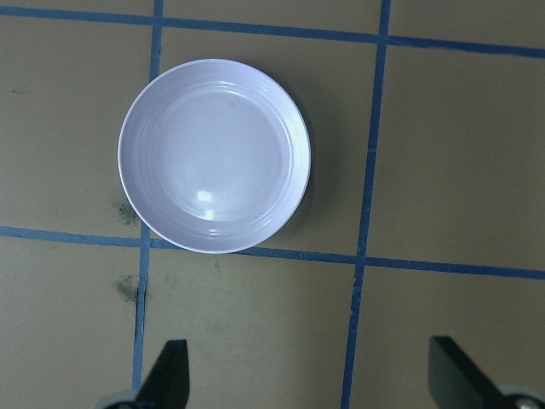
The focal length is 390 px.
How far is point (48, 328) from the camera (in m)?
0.447
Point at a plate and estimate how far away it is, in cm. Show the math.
Pixel: (215, 151)
Edge pixels: (214, 59), (214, 252)
Size in pixels = 252 − 59 = 193 px
Actual size ≈ 19.9 cm
Depth = focal length × actual size ÷ size in pixels = 390 × 19.9 ÷ 193 = 40.2 cm
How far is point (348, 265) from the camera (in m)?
0.438
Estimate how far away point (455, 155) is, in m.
0.428
